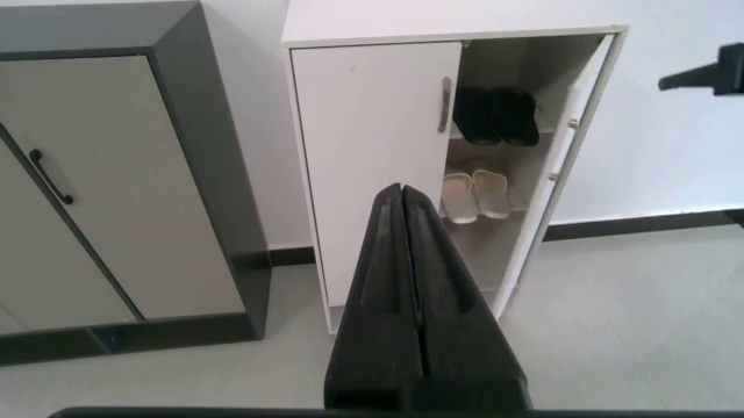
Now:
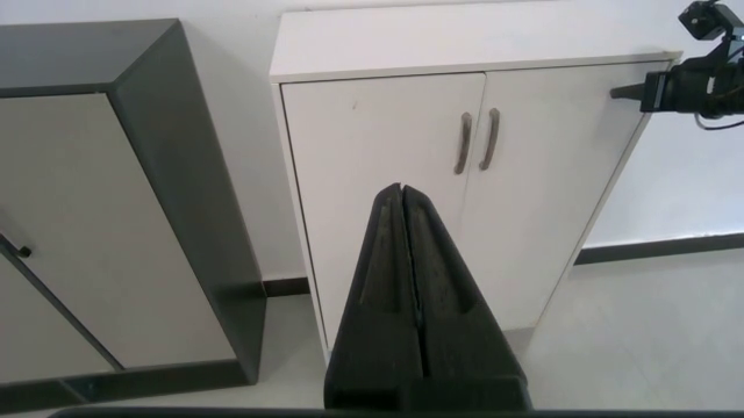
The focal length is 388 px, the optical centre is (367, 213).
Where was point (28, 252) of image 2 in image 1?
[71, 200]
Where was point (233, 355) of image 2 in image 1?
[242, 309]
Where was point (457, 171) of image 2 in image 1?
[440, 130]
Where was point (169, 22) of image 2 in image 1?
[191, 4]
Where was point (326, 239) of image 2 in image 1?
[327, 194]
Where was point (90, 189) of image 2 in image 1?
[127, 142]
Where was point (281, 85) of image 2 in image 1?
[291, 50]
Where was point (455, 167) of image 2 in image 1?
[438, 127]
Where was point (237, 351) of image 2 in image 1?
[247, 305]
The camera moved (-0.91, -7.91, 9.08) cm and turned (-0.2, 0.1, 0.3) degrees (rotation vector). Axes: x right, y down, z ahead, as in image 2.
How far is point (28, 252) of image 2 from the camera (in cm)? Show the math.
In image 1: (71, 200)
Lens distortion: small
With the camera's turn undone = (71, 200) rotated by (0.2, -0.1, -0.3) degrees = (70, 200)
Disparity in y = 200 − 252 = -52 px
Pixels from centre = 200 − 213 = -13 px
Depth = (focal length × move down − pixels from centre × move ahead) ÷ disparity = (388 × (-7.91) − (-13) × 9.08) ÷ (-52) = (-3069.08 − (-118.04)) ÷ (-52) = -2951.04 ÷ (-52) = 56.8 cm
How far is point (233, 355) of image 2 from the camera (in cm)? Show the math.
In image 1: (242, 309)
Lens distortion: small
With the camera's turn undone = (242, 309) rotated by (0.2, -0.1, -0.3) degrees = (242, 308)
Disparity in y = 308 − 355 = -47 px
Pixels from centre = 308 − 213 = 95 px
Depth = (focal length × move down − pixels from centre × move ahead) ÷ disparity = (388 × (-7.91) − 95 × 9.08) ÷ (-47) = (-3069.08 − 862.6) ÷ (-47) = -3931.68 ÷ (-47) = 83.7 cm
